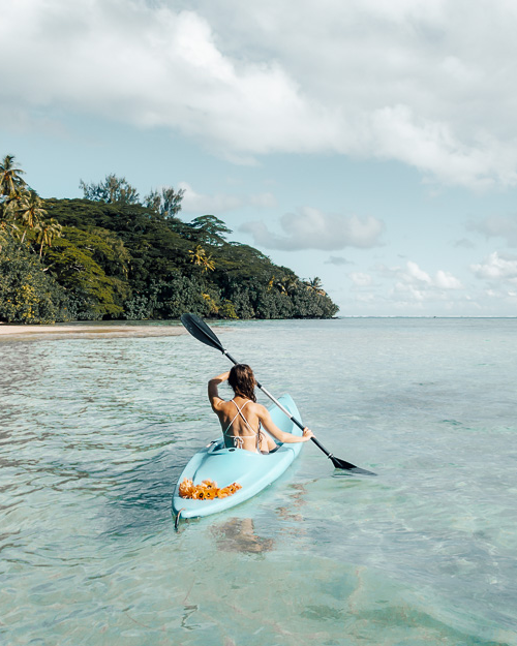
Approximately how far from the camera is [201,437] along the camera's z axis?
322 inches

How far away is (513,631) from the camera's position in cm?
326

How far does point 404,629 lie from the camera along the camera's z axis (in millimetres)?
3253

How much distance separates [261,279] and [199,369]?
5909 centimetres

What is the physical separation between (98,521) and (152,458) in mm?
2131

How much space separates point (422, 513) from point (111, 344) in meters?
21.9

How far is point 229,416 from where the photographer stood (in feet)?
18.2

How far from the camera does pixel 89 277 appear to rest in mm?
53431

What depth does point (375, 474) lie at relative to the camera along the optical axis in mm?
6442

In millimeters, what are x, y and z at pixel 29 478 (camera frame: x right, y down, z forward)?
(-2442, 1653, 5877)

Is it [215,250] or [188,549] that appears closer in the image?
[188,549]

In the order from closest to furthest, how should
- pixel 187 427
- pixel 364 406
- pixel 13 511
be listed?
pixel 13 511 < pixel 187 427 < pixel 364 406

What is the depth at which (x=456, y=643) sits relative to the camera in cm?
314

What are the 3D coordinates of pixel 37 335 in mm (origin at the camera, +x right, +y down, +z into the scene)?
(-12343, 696, 30912)

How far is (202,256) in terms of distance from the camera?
226 feet

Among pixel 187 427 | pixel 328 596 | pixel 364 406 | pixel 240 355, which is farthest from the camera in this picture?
pixel 240 355

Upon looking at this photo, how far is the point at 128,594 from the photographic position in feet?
11.7

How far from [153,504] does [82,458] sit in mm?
1927

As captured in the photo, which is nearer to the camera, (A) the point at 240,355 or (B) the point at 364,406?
(B) the point at 364,406

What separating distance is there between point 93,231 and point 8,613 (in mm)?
60784

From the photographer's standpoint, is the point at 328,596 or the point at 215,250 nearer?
the point at 328,596

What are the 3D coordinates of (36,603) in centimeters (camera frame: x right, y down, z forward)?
(-138, 174, 341)

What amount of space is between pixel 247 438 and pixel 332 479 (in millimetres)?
1315
